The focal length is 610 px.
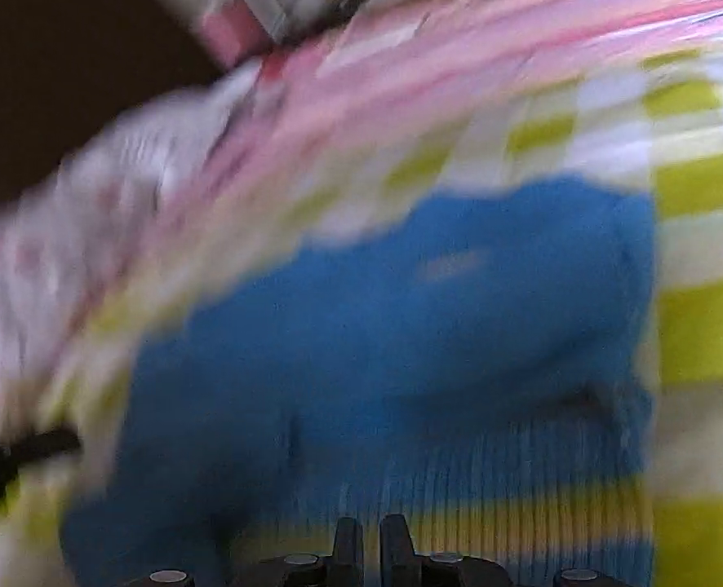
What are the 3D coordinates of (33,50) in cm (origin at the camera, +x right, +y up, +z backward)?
(-69.3, 54.6, -110.0)

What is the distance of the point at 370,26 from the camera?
1.256 metres

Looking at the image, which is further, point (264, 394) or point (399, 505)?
point (264, 394)

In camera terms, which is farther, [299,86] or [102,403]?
[299,86]

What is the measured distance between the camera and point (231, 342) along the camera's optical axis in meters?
0.402

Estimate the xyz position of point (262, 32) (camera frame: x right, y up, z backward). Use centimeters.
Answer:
(-27.5, 74.4, -159.6)

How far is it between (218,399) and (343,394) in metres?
0.099

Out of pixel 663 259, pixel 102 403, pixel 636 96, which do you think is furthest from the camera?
pixel 102 403

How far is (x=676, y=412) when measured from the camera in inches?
8.29

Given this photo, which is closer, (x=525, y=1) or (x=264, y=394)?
(x=264, y=394)

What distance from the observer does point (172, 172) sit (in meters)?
0.860

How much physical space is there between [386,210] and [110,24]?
1.166 m

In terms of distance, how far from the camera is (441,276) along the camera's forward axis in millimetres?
319

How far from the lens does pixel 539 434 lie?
22.6cm

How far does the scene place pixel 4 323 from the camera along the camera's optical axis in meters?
0.629

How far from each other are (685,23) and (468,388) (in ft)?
1.592

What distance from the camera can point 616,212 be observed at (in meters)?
0.289

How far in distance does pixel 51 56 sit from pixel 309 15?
71.1 cm

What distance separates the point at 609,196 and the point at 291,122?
2.318 feet

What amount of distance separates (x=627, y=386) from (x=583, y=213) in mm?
121

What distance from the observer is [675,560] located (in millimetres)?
168

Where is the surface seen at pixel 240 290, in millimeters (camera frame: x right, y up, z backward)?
(-93, 3, -462)

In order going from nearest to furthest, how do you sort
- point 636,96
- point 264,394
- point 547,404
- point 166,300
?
point 547,404
point 264,394
point 636,96
point 166,300
